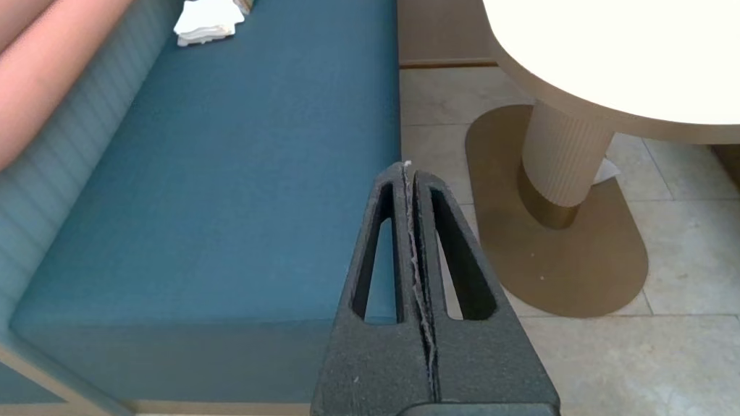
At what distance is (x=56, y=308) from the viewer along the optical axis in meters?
0.58

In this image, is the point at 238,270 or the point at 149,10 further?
the point at 149,10

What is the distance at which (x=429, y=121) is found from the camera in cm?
148.5

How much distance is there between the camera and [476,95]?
1.56m

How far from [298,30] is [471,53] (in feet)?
2.68

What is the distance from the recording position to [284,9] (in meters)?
1.06

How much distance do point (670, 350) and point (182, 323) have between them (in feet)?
3.23

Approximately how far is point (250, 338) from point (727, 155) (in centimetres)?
138.2

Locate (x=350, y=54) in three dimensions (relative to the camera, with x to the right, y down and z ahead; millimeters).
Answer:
(-41, -303, 925)

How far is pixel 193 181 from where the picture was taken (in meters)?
0.72

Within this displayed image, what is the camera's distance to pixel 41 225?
0.64 metres

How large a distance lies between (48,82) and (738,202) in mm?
1528

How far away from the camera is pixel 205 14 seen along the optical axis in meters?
1.00

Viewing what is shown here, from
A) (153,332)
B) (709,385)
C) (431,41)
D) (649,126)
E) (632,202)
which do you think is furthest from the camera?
(431,41)

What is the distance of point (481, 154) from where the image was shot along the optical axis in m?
1.38

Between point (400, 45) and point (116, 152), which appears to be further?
point (400, 45)

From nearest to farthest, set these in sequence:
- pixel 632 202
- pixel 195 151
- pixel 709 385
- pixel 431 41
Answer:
pixel 195 151
pixel 709 385
pixel 632 202
pixel 431 41

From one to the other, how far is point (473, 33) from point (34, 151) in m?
1.31

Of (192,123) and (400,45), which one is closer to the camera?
(192,123)

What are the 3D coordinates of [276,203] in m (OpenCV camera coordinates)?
(-0.137, -0.007, 0.683)

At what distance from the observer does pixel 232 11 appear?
1032 mm

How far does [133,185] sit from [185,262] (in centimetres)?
19.1

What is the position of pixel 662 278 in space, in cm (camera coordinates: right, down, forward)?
(68.4, 16.6, 111.7)
